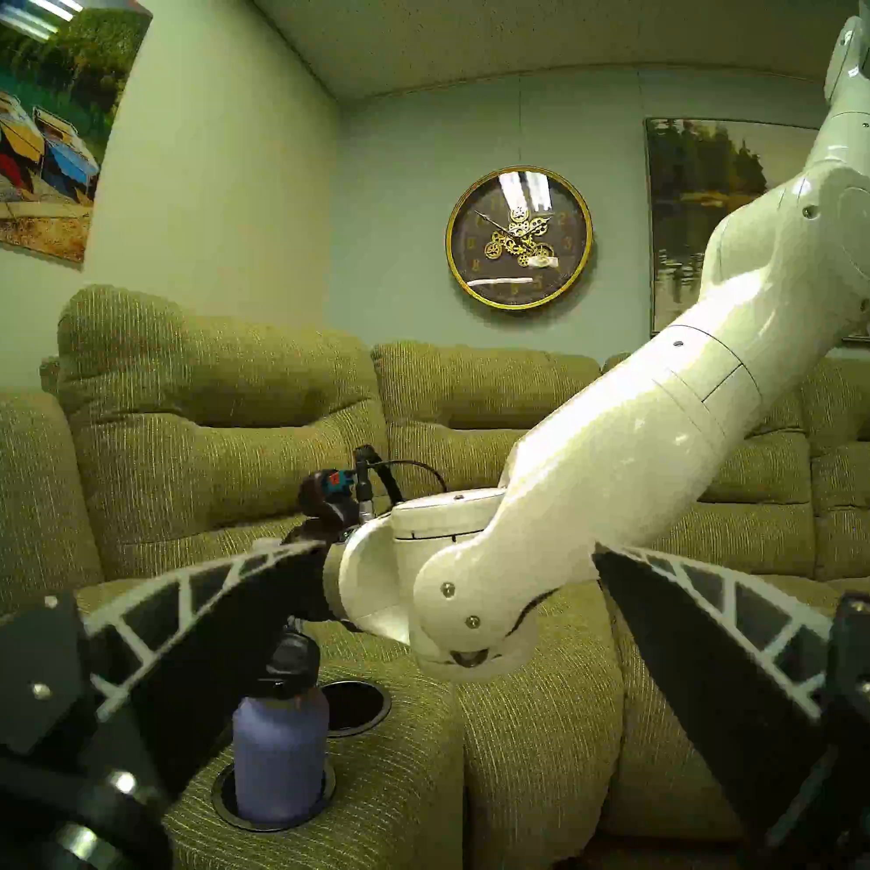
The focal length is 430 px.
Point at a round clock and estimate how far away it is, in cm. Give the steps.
Location: (518, 231)
Endpoints: (446, 238), (591, 238)
Span in the image = 591 − 446 = 145 px
Real span ≈ 59.1 cm
Distance from the camera = focal length × real span ÷ span in the image = 430 × 59.1 ÷ 145 = 175.3 cm
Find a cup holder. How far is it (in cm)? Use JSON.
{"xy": [359, 705], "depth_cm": 46.1}
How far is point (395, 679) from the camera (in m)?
0.499
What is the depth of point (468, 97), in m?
1.757
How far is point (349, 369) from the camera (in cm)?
109.9
